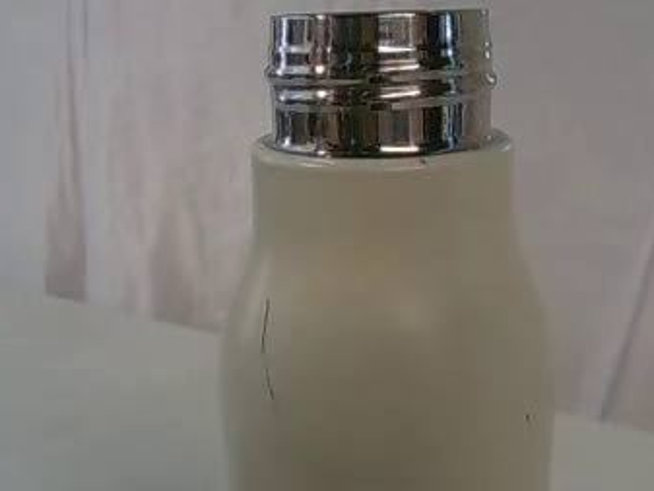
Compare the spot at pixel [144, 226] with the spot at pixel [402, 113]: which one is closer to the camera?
the spot at pixel [402, 113]

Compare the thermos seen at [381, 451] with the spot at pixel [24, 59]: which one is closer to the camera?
the thermos seen at [381, 451]

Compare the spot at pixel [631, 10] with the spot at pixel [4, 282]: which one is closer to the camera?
the spot at pixel [631, 10]

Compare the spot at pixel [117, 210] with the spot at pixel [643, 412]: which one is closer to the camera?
the spot at pixel [643, 412]

